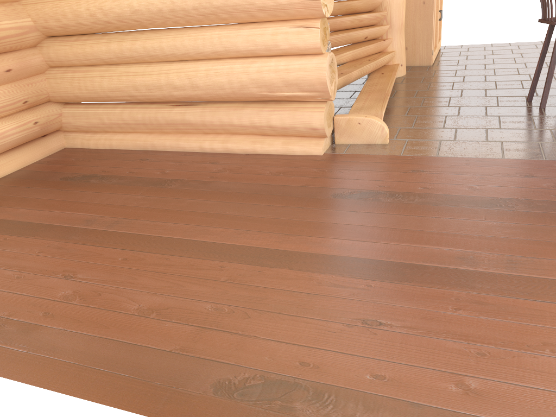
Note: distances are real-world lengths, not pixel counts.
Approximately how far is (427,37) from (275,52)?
4278mm

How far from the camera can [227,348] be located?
7.31 ft

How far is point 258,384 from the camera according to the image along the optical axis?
2011 millimetres

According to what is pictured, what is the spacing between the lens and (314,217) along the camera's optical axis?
10.9ft

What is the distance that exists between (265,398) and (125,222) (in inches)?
81.0

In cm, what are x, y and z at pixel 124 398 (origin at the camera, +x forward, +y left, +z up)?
(201, 64, -80)

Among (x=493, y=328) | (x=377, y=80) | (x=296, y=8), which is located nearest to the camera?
(x=493, y=328)

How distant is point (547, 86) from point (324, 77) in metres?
2.55

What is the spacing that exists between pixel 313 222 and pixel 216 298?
968mm

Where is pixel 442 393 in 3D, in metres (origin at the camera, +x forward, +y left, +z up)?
(1.88, -0.64, -0.72)

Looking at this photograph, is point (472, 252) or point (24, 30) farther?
point (24, 30)

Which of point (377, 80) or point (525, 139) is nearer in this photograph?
point (525, 139)

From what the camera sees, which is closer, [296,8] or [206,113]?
[296,8]

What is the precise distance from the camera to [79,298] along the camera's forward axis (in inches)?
107

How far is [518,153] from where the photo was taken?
13.1 ft

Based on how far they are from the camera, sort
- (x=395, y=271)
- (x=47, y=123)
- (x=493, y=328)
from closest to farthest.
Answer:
(x=493, y=328) → (x=395, y=271) → (x=47, y=123)

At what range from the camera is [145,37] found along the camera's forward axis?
464 cm

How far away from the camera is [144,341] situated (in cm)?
233

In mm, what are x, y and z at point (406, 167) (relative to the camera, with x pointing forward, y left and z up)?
(3976, -1060, 339)

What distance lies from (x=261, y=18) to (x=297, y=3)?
39cm

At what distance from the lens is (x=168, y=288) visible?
2720 millimetres

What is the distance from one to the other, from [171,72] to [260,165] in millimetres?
1315

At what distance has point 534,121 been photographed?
15.5 ft
